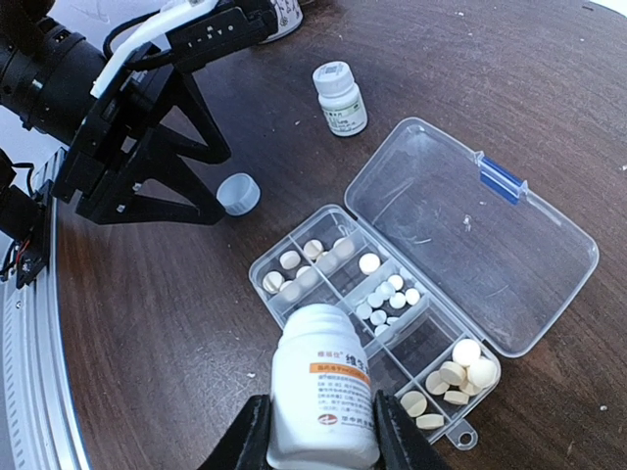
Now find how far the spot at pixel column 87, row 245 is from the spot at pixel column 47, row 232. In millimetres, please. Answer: 120 millimeters
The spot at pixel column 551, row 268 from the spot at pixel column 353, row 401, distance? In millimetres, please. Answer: 130 millimeters
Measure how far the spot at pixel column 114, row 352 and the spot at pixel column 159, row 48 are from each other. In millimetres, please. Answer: 206 millimeters
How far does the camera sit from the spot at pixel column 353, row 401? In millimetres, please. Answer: 82 millimeters
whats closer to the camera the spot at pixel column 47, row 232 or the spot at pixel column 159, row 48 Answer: The spot at pixel column 159, row 48
